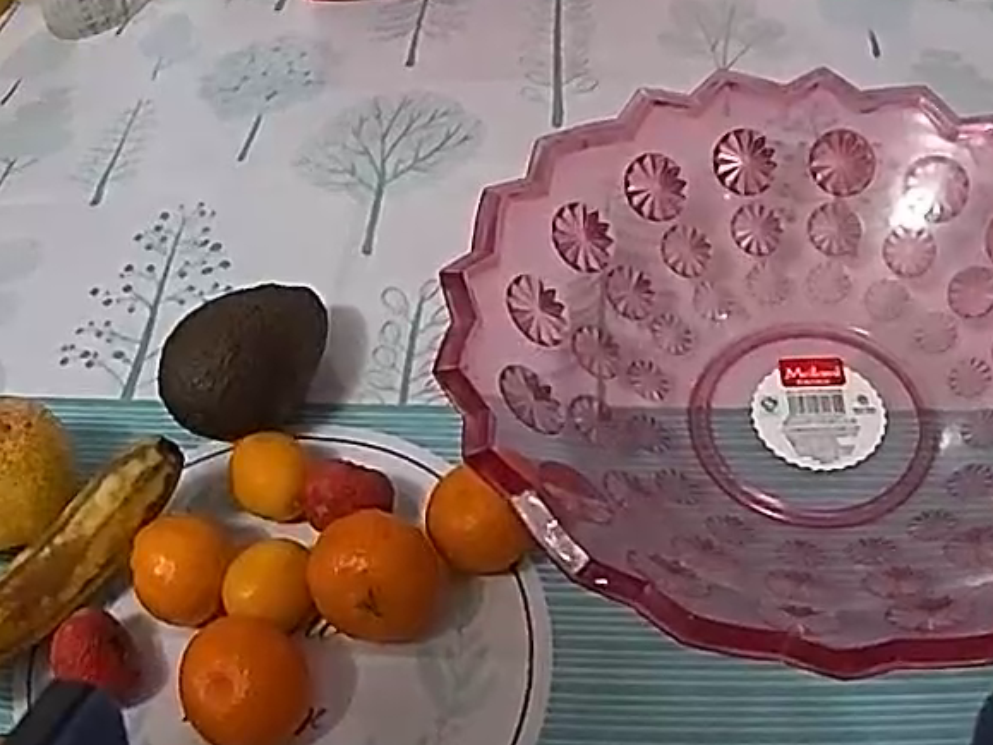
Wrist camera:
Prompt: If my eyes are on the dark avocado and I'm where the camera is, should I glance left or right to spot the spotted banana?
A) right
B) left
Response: B) left

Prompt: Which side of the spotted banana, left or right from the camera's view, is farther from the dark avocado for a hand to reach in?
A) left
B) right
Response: A) left

